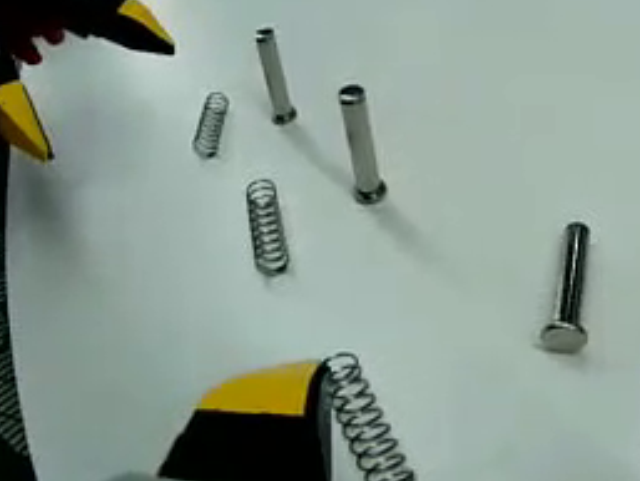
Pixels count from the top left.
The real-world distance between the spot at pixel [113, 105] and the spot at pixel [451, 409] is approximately 339 mm.
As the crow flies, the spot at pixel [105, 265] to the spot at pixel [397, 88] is 207 mm.
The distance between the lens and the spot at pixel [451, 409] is 174 mm.
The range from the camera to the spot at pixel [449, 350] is 190 mm.
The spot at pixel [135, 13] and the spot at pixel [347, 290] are 215 mm apart.
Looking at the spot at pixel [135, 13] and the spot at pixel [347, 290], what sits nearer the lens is the spot at pixel [347, 290].
